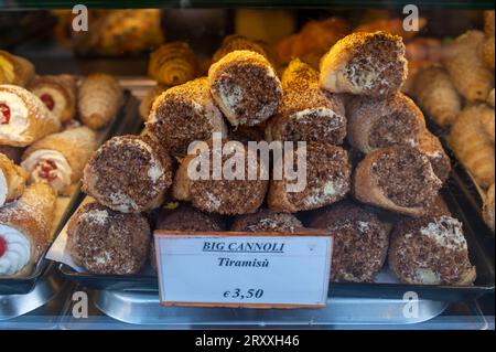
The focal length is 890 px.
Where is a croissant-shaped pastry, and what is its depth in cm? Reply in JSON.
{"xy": [99, 100], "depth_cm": 71.1}
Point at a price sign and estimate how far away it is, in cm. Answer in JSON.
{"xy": [243, 269], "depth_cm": 52.7}
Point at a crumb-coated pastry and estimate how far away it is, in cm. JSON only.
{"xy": [222, 183], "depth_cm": 51.7}
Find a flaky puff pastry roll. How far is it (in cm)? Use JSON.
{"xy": [365, 65], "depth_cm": 52.8}
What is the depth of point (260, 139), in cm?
55.1
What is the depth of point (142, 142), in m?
0.529
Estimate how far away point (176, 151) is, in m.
0.543
